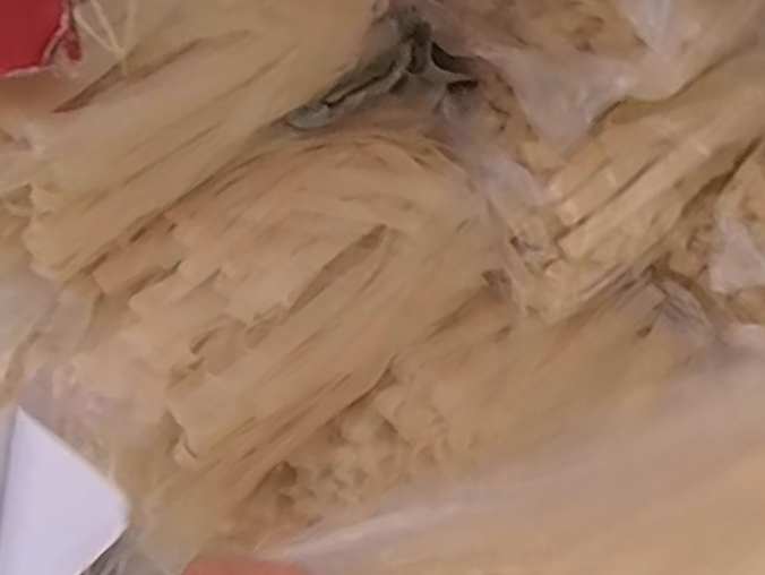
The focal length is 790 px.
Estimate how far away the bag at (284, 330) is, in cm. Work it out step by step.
Edge pixels: (141, 394), (440, 143)
Actual size ≈ 28.9 cm
Size in pixels = √((440 − 141)² + (394 − 143)²) = 390 px
Depth = focal length × actual size / size in pixels = 790 × 28.9 / 390 = 58.5 cm
